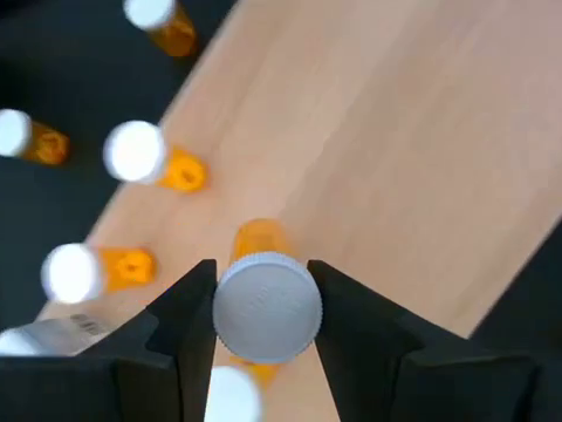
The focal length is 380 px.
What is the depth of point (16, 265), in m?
0.430
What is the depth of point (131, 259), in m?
0.199
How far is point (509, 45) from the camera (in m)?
0.172
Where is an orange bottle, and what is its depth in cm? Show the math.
Position in the image: (260, 308)
Edge pixels: (215, 328), (308, 272)
Span in pixels = sqrt((308 - 215)^2 + (328 - 272)^2) = 109 px
Physical span: about 2.4 cm
Depth = focal length * physical span / span in pixels = 380 * 2.4 / 109 = 8.4 cm
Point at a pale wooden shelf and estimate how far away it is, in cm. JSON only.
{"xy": [417, 152], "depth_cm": 18.1}
